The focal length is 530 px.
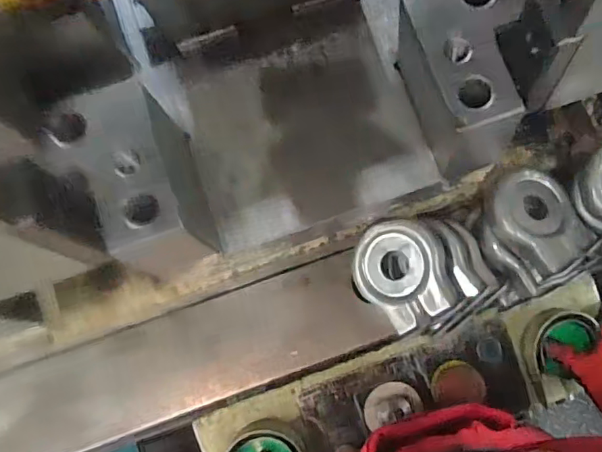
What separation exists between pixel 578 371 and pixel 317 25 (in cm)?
44.9

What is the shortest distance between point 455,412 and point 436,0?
378 mm

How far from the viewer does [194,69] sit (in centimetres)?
55.9

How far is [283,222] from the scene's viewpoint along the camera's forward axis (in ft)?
1.693

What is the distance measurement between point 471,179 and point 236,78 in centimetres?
25.4

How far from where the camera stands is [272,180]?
524 millimetres

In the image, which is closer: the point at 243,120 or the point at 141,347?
the point at 243,120

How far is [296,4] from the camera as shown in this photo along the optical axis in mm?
555

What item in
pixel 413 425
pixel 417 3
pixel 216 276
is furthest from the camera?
pixel 216 276

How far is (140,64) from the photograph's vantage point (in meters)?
0.563

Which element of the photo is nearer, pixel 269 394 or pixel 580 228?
pixel 580 228

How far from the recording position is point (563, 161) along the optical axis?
0.576 metres

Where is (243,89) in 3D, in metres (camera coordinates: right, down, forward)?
(-0.052, -0.132, 0.550)

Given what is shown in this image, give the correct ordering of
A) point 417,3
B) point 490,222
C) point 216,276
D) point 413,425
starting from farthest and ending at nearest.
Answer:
point 216,276 → point 490,222 → point 413,425 → point 417,3

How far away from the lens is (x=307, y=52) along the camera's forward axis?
0.551 m

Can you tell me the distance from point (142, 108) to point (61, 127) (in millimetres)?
64

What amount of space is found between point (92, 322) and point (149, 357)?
7.1 centimetres

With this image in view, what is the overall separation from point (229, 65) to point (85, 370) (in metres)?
0.370

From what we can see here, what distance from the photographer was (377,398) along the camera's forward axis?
0.576 metres

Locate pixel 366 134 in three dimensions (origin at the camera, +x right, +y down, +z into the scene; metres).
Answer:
(0.066, -0.088, 0.517)

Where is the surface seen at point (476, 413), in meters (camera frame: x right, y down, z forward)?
(0.176, 0.188, 0.492)

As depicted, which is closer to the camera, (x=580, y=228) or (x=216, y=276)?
(x=580, y=228)

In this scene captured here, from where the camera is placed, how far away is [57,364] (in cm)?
62.7
